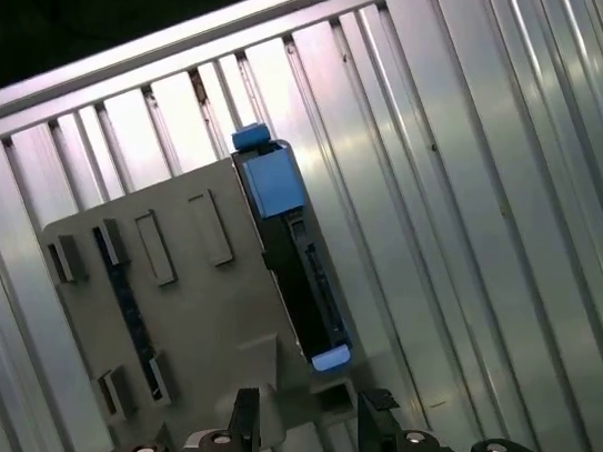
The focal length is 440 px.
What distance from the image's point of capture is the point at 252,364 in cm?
33.9

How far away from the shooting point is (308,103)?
35.8 centimetres

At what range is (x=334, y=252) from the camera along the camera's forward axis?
0.355m

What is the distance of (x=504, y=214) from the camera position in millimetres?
365

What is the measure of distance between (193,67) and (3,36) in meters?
1.146

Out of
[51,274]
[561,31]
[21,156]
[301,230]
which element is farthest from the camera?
[561,31]

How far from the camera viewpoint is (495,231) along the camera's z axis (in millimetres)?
362

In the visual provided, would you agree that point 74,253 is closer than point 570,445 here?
Yes

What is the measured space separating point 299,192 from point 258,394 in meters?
0.086

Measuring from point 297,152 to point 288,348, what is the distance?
0.155 m

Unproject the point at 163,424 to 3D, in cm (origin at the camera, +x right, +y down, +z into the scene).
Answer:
(-10.9, 15.8, 33.9)

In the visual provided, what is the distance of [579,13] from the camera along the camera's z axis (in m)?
0.367

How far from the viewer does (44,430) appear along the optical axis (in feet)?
1.121

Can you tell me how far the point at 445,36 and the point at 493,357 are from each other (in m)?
0.263

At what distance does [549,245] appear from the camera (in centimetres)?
36.4

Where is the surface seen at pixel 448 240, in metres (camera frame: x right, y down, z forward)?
(0.118, 0.012, 0.360)

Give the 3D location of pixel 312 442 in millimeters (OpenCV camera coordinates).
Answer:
(9, 176, 352)

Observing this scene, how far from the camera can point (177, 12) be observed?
3.856 ft

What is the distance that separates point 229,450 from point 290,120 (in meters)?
0.287

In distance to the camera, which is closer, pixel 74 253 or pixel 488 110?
pixel 74 253

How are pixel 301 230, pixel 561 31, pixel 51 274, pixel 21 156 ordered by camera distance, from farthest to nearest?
pixel 561 31, pixel 21 156, pixel 51 274, pixel 301 230

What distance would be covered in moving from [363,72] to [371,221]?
0.119 m

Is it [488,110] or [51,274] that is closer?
[51,274]
